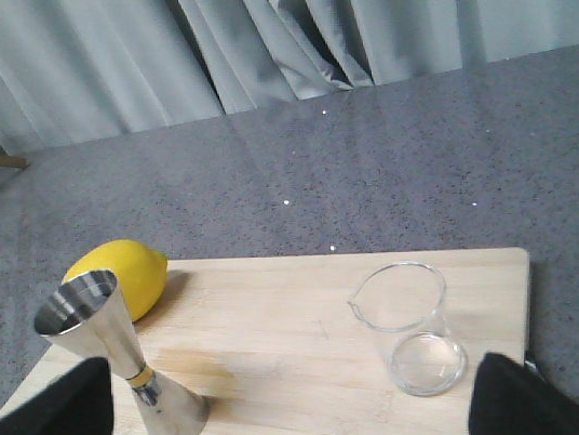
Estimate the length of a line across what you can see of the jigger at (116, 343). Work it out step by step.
Real size ≈ 12.2 cm
Opposite edges: (58, 287), (203, 426)
Size in pixels = √((203 - 58)² + (426 - 287)²) = 201 px
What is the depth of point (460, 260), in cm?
36.1
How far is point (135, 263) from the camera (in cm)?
41.3
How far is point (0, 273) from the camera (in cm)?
64.7
